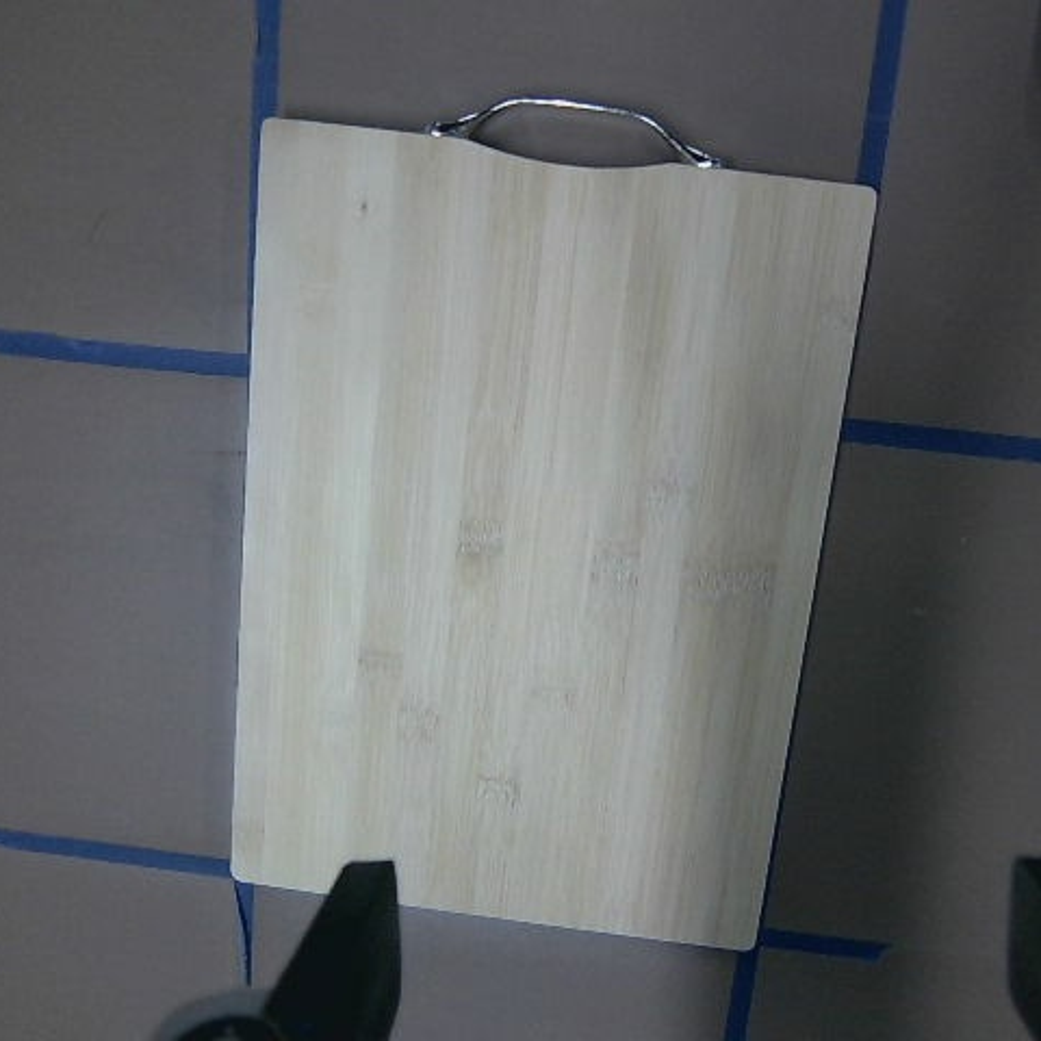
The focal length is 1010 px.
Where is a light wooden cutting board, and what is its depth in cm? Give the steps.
Location: (547, 389)
Edges: (476, 911), (569, 168)
Size in pixels = √((569 - 476)² + (911 - 168)²) = 749 px
Real size ≈ 32.5 cm
Distance = focal length × real size / size in pixels = 1010 × 32.5 / 749 = 43.8 cm
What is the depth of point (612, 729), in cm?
43.9
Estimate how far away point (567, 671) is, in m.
0.434
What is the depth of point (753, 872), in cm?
45.0
